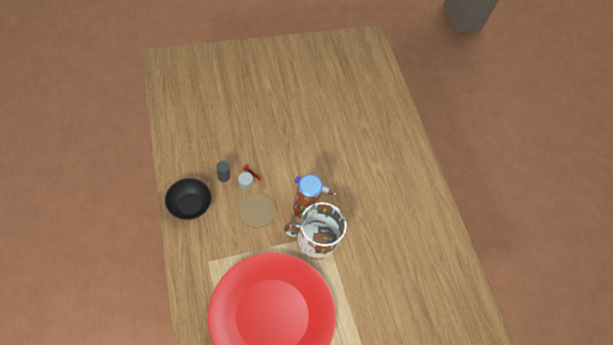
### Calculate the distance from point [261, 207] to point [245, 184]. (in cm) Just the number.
6.6

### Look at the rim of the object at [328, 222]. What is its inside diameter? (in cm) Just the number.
9.3

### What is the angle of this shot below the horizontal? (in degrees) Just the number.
61

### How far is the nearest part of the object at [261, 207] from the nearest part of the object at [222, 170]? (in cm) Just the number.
6.2

